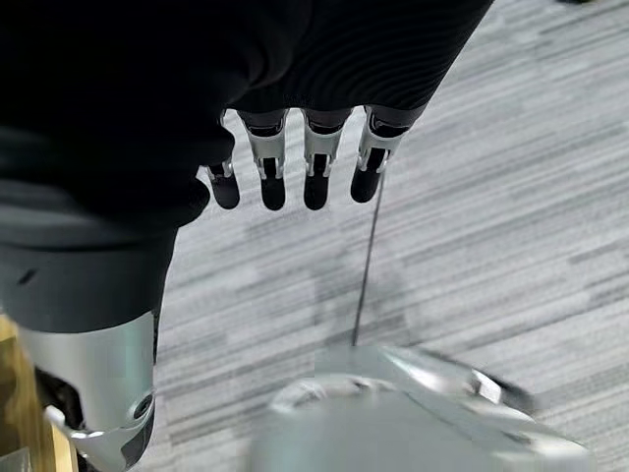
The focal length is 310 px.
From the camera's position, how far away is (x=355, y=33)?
6.7 centimetres

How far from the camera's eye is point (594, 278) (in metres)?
0.526

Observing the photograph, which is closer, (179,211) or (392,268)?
(179,211)

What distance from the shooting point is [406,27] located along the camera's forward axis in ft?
0.218

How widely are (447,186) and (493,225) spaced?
0.364ft

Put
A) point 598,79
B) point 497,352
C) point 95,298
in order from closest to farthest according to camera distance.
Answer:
point 95,298
point 497,352
point 598,79

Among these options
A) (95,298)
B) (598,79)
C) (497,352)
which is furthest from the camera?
(598,79)

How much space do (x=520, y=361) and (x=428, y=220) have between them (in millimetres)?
281

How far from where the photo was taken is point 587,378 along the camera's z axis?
492 mm

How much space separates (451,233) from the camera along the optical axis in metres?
0.587

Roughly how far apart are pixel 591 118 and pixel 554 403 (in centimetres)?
53.1

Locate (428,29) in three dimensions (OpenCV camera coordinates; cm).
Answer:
(2.8, -4.8, 6.8)

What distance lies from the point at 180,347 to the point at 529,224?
70.1 cm

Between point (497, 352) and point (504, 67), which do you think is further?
point (504, 67)

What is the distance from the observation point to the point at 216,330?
61.8cm

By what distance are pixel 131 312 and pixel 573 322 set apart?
0.674m

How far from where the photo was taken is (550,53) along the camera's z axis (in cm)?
63.9

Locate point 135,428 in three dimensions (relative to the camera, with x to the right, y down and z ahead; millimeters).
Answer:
(-46, 49, 87)

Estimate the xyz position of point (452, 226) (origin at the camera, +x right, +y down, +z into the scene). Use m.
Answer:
(0.290, -0.046, 0.589)

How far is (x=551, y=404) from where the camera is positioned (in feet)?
1.612

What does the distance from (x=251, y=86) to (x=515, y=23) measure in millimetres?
905

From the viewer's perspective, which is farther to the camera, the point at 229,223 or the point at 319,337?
the point at 229,223

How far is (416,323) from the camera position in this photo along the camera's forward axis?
22.00 inches
